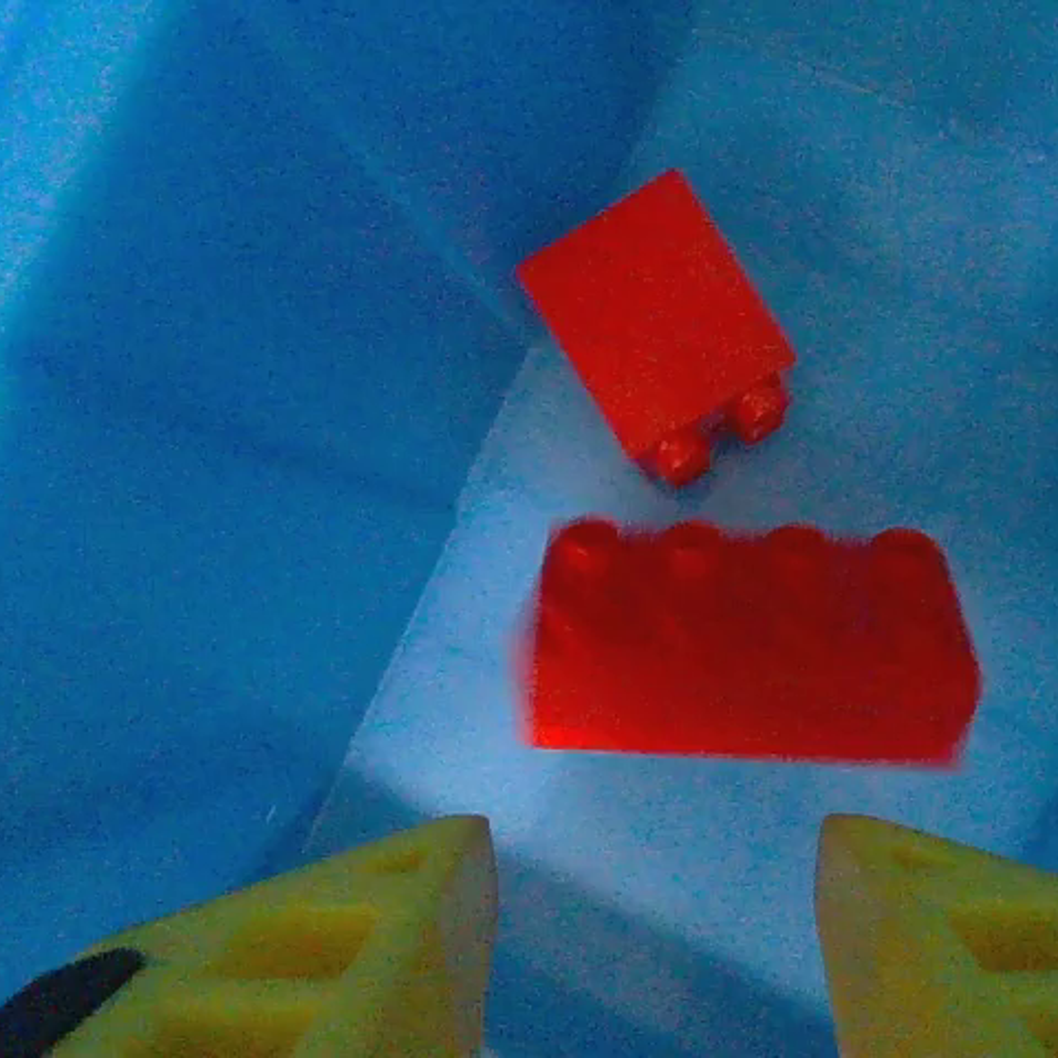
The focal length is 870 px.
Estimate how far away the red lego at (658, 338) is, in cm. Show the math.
Actual span ≈ 3.2 cm
Opposite edges: (584, 385), (751, 282)
Apparent span = sqrt((751 - 584)^2 + (385 - 282)^2) = 196 px
Depth = focal length * actual span / apparent span = 870 * 3.2 / 196 = 14.2 cm
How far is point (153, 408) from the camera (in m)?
0.082
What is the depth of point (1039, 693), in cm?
15.9
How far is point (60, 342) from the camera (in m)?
0.070
